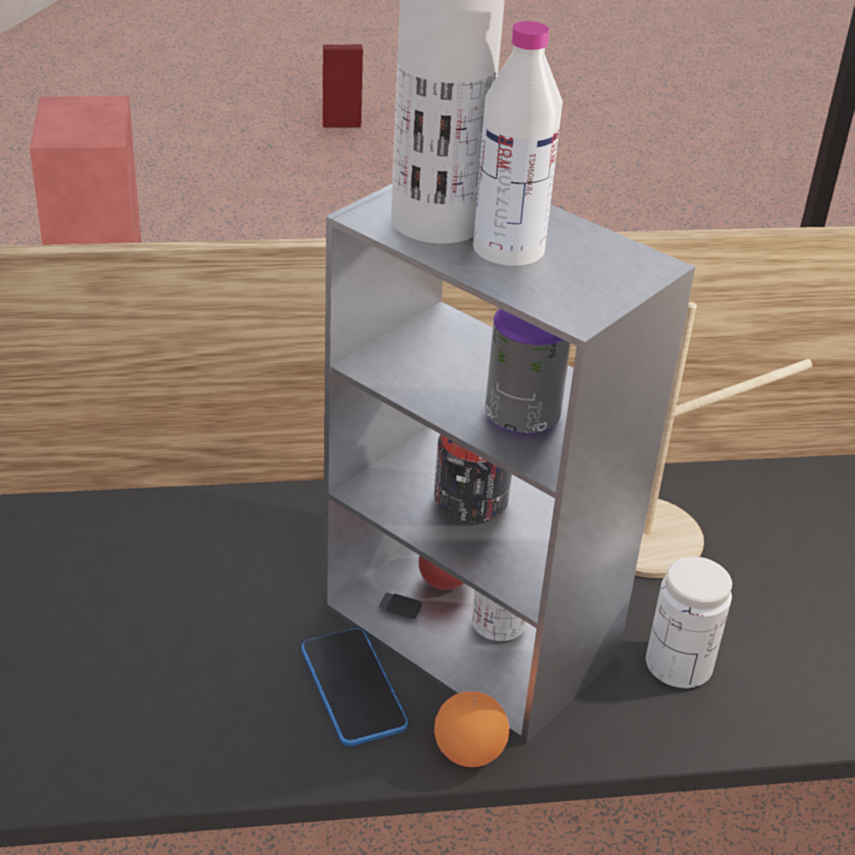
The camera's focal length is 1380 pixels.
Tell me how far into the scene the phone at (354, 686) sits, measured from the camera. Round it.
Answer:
About 1.5 meters.
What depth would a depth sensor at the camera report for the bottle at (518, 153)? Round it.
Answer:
About 1.2 meters.
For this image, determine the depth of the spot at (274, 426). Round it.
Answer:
About 1.9 meters.
